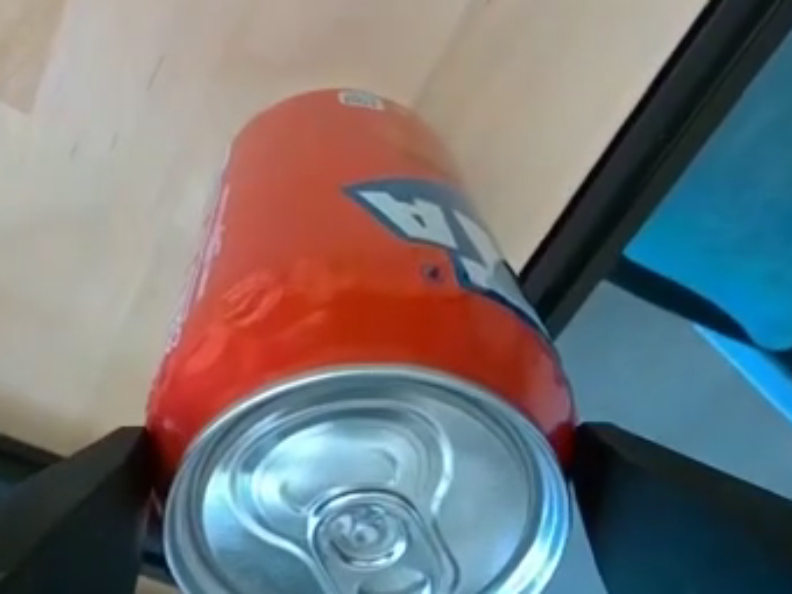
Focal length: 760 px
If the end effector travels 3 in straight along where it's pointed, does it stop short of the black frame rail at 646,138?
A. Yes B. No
A
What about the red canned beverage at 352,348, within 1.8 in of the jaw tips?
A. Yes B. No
A
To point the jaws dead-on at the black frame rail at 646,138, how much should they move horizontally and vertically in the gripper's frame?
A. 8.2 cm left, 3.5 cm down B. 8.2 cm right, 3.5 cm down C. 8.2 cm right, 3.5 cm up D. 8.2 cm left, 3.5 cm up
C
